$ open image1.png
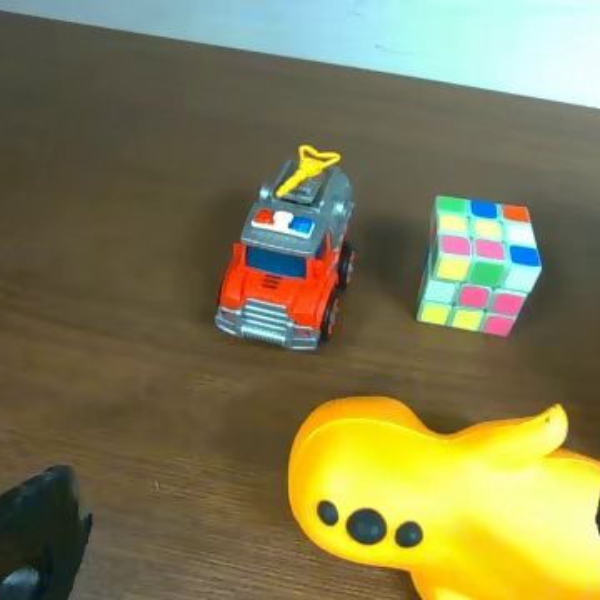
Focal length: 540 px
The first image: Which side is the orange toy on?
right
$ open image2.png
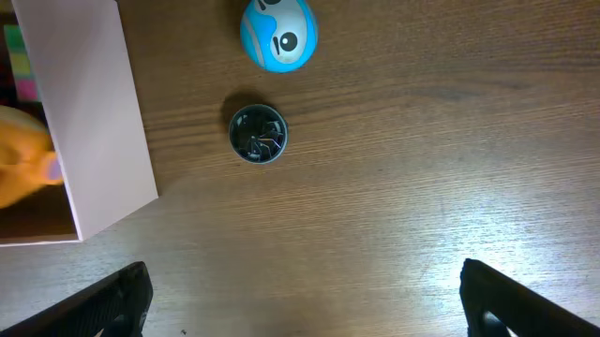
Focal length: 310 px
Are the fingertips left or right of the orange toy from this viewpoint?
right
